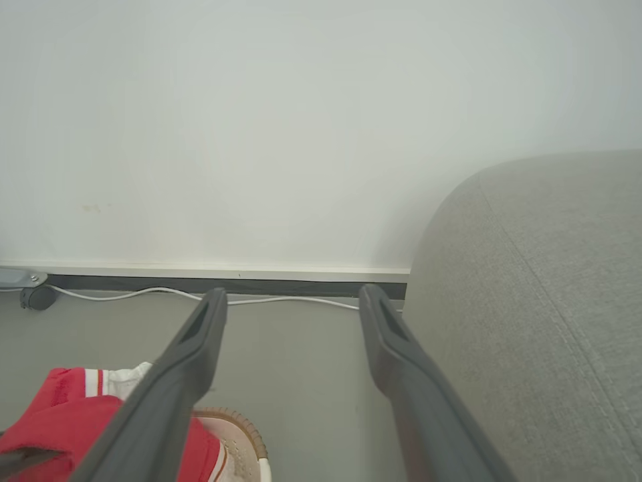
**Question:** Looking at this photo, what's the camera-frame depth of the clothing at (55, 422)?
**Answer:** 7.3 inches

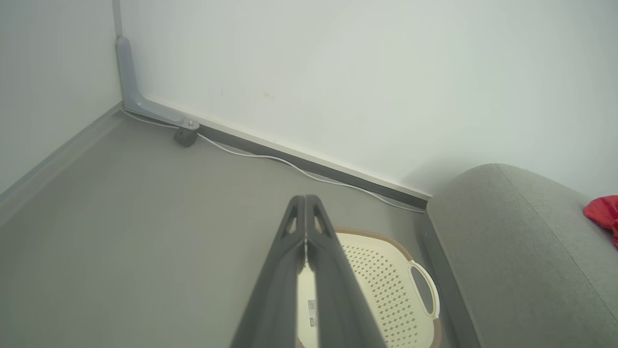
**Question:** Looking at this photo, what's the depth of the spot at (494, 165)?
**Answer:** 24.1 inches

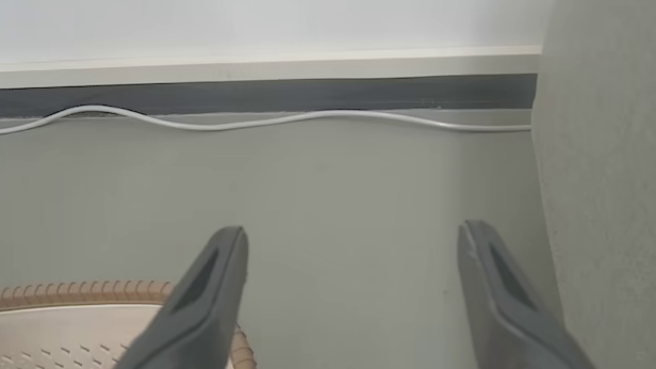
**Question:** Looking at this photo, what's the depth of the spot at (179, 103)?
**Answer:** 24.8 inches

